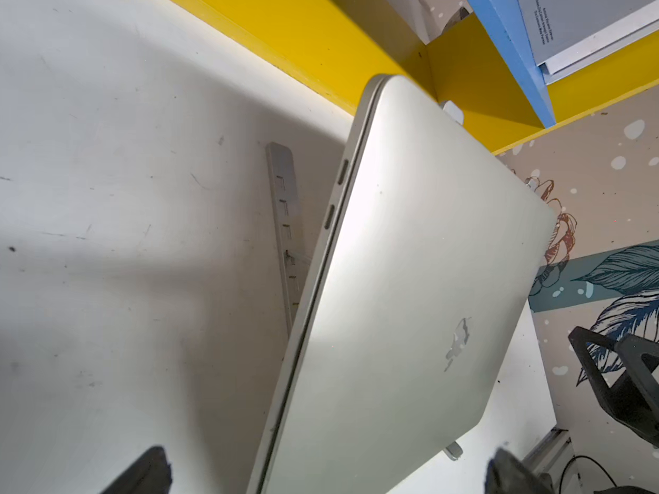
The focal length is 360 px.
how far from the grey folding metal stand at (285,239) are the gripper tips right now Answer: Something like 6.5 in.
